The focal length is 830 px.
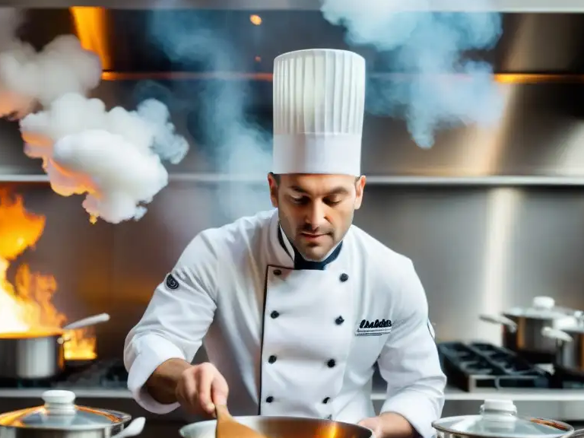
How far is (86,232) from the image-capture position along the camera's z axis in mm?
3360

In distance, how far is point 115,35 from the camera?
2.83 metres

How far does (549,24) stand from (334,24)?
709mm

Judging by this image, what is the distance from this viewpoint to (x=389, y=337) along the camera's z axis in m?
2.17

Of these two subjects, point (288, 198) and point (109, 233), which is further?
point (109, 233)

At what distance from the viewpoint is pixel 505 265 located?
348 cm

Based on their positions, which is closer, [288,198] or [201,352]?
[288,198]

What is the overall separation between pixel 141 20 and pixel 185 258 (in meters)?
0.92

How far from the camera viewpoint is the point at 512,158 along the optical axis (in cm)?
347

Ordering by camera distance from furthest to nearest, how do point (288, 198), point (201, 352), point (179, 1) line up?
point (201, 352), point (179, 1), point (288, 198)

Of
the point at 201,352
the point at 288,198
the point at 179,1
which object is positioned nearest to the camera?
the point at 288,198

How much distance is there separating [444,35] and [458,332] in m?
1.24

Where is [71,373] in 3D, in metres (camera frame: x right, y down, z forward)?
(-0.80, 0.56, 2.99)

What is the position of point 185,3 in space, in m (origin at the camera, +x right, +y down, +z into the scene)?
(-0.32, -0.65, 2.53)

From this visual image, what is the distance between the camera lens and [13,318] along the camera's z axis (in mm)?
3323

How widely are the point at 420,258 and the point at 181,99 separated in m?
1.18

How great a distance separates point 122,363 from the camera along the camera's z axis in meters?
3.11

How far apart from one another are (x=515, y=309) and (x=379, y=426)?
1.71m

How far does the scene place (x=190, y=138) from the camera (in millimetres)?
3350

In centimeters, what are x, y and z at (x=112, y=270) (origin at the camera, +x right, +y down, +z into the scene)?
(-73, 21, 337)

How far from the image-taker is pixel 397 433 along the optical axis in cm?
180

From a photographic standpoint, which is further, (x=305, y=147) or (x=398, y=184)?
(x=398, y=184)

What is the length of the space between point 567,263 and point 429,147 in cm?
76
